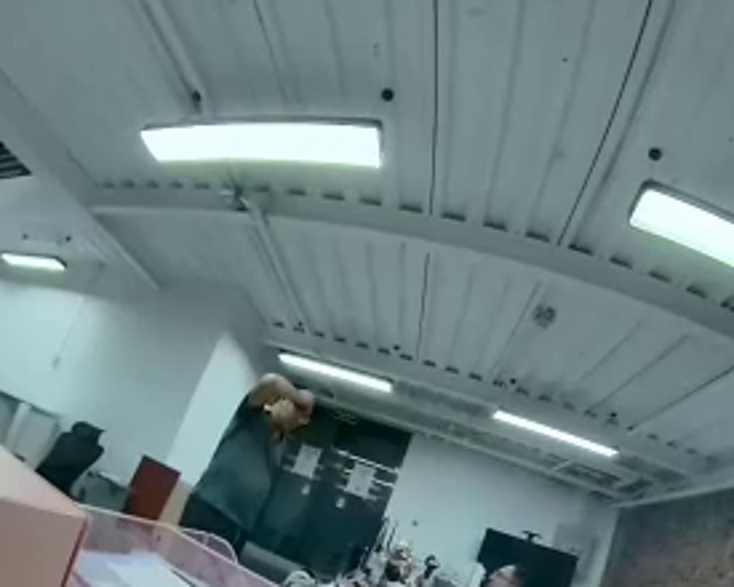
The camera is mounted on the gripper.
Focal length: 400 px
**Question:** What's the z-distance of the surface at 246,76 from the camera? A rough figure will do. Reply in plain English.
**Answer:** Estimated at 2.0 m.

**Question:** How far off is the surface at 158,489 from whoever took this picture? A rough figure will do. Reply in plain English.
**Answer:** It's about 2.7 m away.

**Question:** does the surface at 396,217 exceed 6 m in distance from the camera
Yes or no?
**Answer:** No.

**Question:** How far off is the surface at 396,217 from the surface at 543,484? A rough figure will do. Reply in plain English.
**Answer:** About 3.8 m, straight-line.

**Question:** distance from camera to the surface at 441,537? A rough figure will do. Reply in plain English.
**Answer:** The depth is 4.1 m.

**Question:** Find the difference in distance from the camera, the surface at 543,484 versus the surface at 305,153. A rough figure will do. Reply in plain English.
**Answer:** Something like 2.6 m.

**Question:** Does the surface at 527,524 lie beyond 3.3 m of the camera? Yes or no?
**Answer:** Yes.

